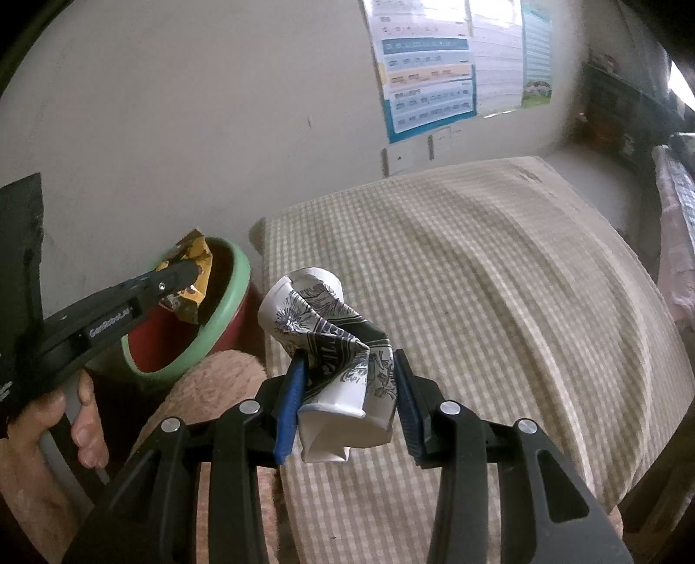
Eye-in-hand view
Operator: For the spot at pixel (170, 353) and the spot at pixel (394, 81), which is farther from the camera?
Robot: Between the spot at pixel (170, 353) and the spot at pixel (394, 81), the object deeper in the scene is the spot at pixel (394, 81).
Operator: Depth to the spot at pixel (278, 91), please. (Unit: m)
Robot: The depth of the spot at pixel (278, 91) is 0.392 m.
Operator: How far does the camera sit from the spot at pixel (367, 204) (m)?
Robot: The distance between the lens and the spot at pixel (367, 204) is 0.378 m.
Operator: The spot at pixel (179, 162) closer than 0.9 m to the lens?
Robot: Yes.
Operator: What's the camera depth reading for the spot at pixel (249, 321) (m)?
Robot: The spot at pixel (249, 321) is at a depth of 0.325 m.
